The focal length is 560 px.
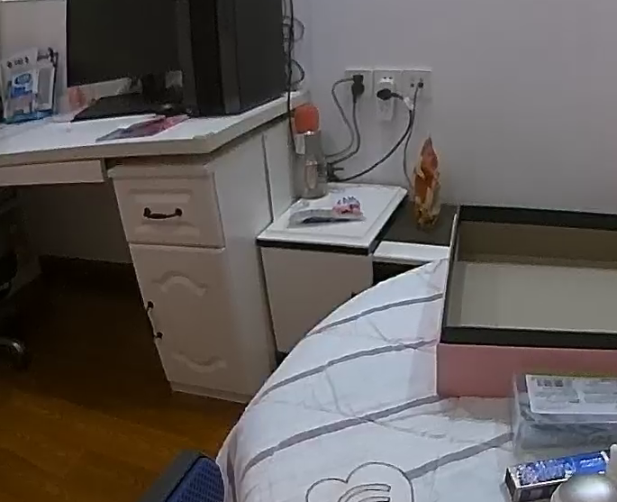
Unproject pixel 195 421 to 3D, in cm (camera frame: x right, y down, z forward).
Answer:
(-32.1, 44.9, 144.5)

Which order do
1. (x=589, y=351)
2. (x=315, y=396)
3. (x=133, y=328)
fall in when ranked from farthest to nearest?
(x=133, y=328) → (x=315, y=396) → (x=589, y=351)

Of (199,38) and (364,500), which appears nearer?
(364,500)

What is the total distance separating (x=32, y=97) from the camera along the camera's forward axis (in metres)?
1.96

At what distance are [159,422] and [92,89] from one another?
45.98 inches

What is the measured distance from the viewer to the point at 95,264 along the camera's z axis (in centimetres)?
227.0

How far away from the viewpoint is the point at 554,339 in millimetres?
347

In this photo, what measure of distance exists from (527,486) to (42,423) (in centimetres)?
156.2

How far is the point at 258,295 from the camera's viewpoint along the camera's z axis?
56.51 inches

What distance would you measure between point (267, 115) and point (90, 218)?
3.738ft

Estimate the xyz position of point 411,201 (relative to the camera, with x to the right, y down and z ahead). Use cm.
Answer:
(28.9, -14.2, 155.8)

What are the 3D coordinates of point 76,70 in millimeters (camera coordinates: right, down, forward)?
(-805, -596, 1683)

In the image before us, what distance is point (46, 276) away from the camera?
237.9 centimetres

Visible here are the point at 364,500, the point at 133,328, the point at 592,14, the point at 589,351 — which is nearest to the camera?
the point at 364,500

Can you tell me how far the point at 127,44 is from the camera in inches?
61.78

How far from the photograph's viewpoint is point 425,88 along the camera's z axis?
1462 millimetres

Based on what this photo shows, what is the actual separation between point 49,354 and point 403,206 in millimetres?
1317

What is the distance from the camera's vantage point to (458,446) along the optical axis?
0.34 meters

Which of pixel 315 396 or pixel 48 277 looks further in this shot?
pixel 48 277

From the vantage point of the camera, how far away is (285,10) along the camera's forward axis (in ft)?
4.96

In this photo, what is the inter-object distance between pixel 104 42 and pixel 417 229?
1145 mm

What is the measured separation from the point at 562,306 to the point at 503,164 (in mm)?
1077
